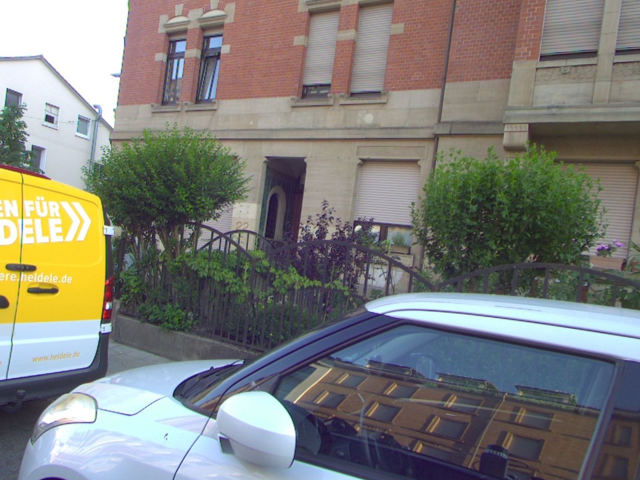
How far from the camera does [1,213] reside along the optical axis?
3.05 meters

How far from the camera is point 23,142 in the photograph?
25558mm

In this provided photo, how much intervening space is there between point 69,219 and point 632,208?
30.9 ft

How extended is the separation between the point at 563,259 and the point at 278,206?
405 inches

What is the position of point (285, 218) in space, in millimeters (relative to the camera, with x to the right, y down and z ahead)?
(-1024, -598, 14382)

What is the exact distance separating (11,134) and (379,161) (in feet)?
74.2

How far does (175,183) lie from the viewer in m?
5.82

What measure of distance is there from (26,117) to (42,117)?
111 centimetres

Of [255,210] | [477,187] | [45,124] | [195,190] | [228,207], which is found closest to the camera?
[477,187]

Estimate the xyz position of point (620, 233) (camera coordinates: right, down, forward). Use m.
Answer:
(5.33, -0.10, 9.34)

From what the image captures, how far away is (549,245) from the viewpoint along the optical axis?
4.63m

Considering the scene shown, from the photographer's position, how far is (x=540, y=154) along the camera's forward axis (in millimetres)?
4705

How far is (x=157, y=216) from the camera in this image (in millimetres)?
6075

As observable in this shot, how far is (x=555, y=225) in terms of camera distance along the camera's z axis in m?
4.57

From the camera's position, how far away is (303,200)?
576 inches

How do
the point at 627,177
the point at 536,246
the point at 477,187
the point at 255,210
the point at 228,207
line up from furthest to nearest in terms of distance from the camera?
the point at 255,210 → the point at 627,177 → the point at 228,207 → the point at 536,246 → the point at 477,187

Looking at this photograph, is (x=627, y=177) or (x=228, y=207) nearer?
(x=228, y=207)

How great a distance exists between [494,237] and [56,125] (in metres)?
35.2

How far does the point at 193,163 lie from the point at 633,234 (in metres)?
7.81

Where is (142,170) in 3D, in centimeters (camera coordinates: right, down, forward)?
(-220, -83, 594)

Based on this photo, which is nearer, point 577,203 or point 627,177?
point 577,203

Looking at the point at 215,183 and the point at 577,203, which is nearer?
the point at 577,203

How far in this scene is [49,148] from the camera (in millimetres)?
32180
